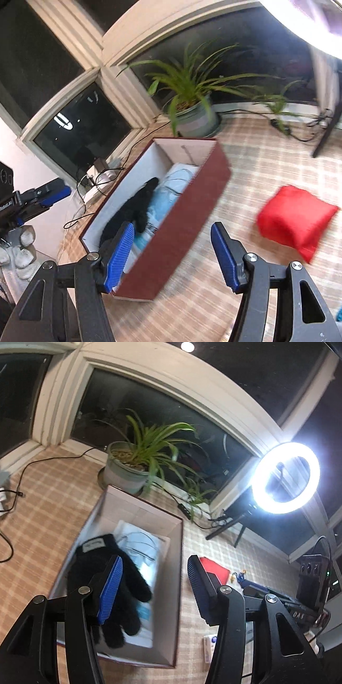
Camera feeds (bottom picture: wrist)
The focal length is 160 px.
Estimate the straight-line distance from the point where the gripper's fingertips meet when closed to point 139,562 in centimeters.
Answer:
16.1

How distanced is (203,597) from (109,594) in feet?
0.171

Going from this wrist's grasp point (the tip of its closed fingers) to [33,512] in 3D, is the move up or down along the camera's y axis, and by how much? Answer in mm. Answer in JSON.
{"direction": "up", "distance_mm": 43}

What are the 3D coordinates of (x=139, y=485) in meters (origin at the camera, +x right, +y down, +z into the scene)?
(-0.088, -0.075, 0.438)

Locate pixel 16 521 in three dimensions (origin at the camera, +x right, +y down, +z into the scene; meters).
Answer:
(-0.323, 0.014, 0.224)

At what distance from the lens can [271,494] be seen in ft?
1.450

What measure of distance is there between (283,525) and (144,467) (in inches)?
32.28

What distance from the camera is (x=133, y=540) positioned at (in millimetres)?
309

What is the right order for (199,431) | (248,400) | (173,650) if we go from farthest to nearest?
(199,431), (248,400), (173,650)

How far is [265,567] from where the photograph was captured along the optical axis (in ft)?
2.268

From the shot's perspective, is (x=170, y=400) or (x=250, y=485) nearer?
(x=170, y=400)

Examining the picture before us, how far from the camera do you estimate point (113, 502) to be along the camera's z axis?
34.4cm

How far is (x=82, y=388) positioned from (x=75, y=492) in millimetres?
349

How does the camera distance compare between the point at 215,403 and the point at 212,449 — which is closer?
the point at 215,403

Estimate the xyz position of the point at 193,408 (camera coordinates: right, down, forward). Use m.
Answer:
(0.076, -0.319, 0.421)

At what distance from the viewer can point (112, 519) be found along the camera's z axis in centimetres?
37.8

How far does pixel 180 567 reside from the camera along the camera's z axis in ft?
0.900

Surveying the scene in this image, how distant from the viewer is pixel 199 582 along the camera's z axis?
8.8 centimetres

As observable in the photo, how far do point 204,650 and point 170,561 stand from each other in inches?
9.32

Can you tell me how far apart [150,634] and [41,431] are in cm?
62.4

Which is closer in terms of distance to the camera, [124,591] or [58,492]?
[124,591]

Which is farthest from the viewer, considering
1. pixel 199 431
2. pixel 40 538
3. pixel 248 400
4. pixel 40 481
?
pixel 199 431

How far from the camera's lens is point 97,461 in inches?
19.54

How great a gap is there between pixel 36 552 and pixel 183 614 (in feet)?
1.117

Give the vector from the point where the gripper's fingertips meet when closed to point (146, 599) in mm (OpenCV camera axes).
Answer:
(-22, 94, 90)

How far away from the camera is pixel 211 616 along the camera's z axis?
7.0 cm

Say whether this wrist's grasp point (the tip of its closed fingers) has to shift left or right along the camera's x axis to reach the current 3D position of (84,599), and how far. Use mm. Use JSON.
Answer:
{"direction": "left", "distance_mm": 28}
